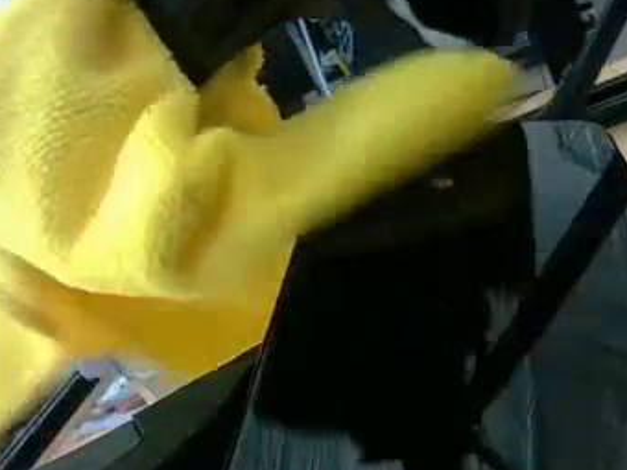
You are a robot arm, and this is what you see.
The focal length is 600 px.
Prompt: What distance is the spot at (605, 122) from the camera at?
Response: 53.3 centimetres

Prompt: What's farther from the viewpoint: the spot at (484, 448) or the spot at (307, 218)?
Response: the spot at (307, 218)

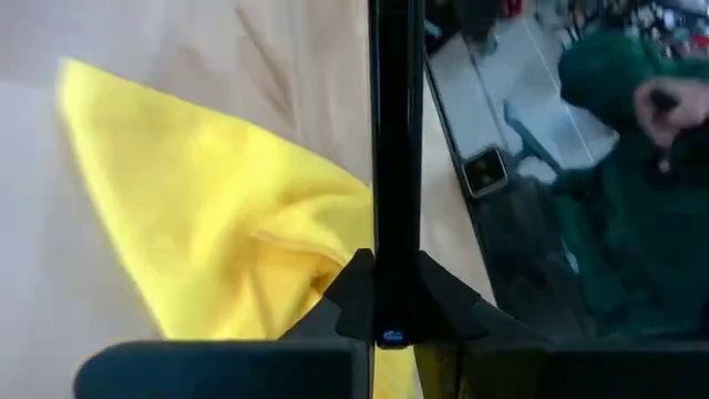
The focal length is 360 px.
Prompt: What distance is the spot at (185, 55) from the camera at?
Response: 25.6 centimetres

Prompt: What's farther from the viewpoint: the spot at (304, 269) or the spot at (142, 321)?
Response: the spot at (304, 269)

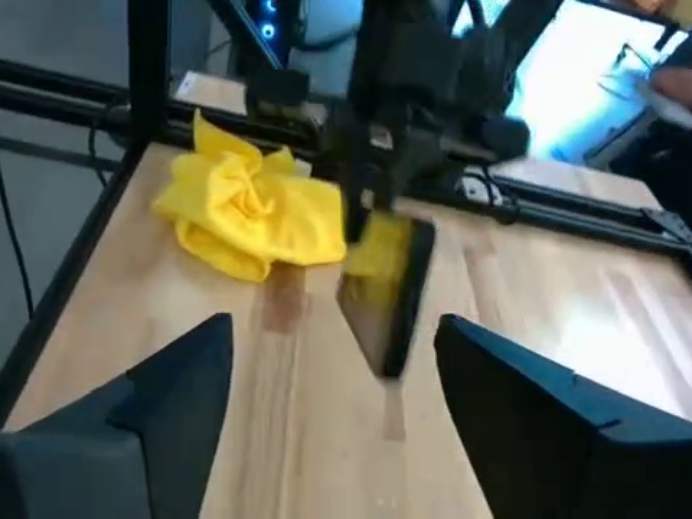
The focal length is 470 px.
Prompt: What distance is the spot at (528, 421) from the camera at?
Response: 7.5 centimetres

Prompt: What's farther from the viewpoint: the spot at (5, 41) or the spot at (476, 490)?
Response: the spot at (5, 41)

